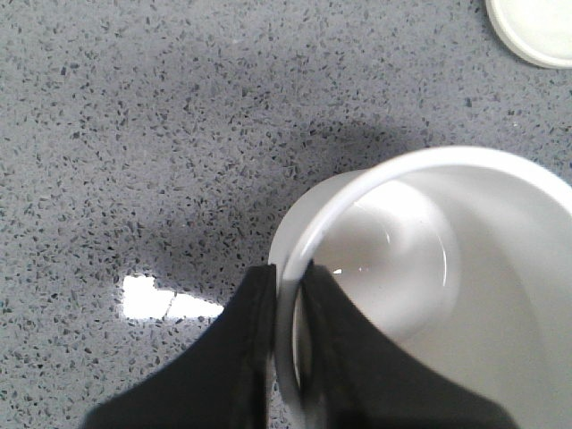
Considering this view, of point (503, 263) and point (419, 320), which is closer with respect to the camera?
point (503, 263)

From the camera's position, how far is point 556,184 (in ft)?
0.38

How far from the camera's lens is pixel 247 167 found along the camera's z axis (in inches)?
7.67

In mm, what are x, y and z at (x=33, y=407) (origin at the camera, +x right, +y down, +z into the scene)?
(-108, 91, 187)

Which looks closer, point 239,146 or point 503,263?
point 503,263

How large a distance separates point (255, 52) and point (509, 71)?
0.384ft

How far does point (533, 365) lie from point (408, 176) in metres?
0.07

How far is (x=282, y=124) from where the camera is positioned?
0.644 ft

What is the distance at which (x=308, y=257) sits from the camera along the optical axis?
0.11 m

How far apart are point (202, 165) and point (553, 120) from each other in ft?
0.53

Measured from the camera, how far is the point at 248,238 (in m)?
0.19

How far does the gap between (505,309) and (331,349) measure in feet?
0.36

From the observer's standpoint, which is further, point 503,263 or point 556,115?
point 556,115

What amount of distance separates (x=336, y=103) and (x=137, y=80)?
8.8 cm

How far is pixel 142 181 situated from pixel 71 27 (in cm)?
7.3

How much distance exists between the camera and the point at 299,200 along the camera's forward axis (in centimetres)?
19.4

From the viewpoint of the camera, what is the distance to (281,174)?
0.20 metres

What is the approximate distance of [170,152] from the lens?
19.3cm

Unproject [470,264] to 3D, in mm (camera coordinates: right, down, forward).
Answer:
(73, 28, 174)

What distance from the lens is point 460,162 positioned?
0.378 feet

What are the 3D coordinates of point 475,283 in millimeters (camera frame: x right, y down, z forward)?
(74, 35, 172)
